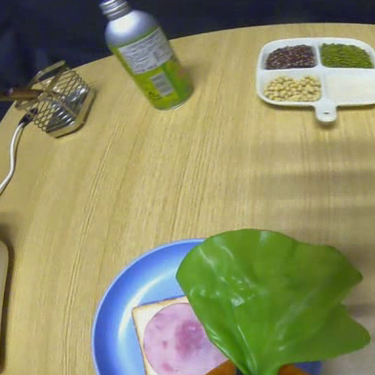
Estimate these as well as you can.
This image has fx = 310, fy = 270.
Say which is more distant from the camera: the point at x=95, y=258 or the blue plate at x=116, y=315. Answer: My answer is the point at x=95, y=258.
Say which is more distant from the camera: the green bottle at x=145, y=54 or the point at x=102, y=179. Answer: My answer is the point at x=102, y=179.
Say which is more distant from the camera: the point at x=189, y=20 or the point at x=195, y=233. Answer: My answer is the point at x=189, y=20.
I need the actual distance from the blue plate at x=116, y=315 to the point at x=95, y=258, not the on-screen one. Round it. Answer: roughly 9 cm
